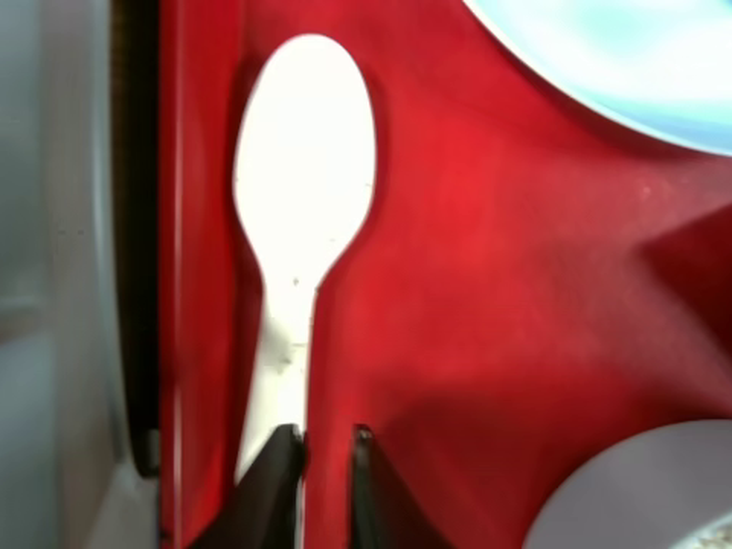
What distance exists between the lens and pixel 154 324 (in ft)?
0.362

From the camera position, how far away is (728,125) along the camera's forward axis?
0.395 feet

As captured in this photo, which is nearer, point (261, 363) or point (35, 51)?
point (35, 51)

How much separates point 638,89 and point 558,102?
0.018 meters

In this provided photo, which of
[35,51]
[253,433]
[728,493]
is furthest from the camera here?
[253,433]

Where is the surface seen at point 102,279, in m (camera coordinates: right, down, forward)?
(-0.051, 0.001, 0.092)

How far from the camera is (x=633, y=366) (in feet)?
0.448

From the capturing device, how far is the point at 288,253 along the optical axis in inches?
4.41

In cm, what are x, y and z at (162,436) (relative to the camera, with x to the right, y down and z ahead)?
(-4.6, 3.7, 10.9)

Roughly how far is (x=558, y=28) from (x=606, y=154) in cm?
3.3

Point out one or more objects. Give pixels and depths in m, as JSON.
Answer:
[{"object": "grey rack", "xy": [5, 275], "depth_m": 0.070}, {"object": "white spoon", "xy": [305, 168], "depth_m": 0.109}, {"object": "red tray", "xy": [479, 275], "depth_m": 0.132}]

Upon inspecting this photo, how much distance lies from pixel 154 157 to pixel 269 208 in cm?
2.8

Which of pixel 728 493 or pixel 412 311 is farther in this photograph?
pixel 412 311

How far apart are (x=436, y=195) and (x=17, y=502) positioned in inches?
4.21

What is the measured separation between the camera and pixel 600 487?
12.5 cm

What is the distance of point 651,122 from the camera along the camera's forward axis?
11.6cm

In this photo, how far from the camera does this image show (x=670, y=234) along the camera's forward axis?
0.132 m

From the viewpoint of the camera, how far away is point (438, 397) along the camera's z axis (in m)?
0.136
